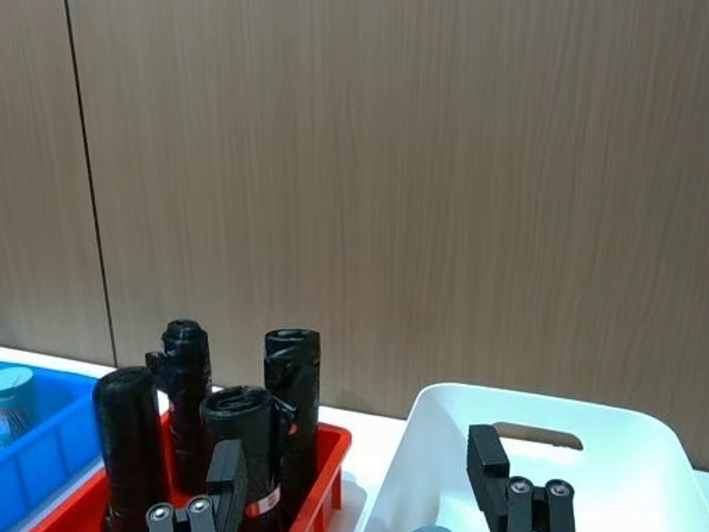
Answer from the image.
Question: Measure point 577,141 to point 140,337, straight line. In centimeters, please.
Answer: 56.2 cm.

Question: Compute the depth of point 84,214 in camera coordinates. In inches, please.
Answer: 26.7 in.

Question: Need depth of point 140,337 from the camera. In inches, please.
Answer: 27.9 in.

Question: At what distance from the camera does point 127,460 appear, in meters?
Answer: 0.370 m.

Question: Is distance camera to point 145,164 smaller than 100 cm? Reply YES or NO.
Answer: YES.

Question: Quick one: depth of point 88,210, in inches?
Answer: 26.6 in.

